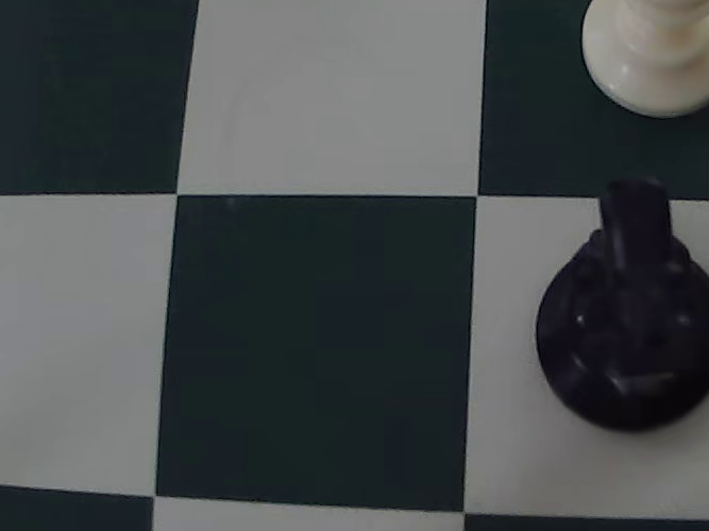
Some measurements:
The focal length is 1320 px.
### Please report the distance between the lens and the point at (x=562, y=513).
144 mm.

### Please report the distance between the lens and the point at (x=231, y=521).
151 mm.

### Please report the distance between the lens and the point at (x=255, y=473).
152 mm.

### Please report the distance between the lens and the point at (x=699, y=262).
148 mm.

### Please report the distance between the lens and the point at (x=380, y=150).
157 mm.

### Please report the distance between the lens and the point at (x=411, y=418).
150 mm.

### how far away is the point at (x=183, y=441) from the camera in this shot
154 mm.

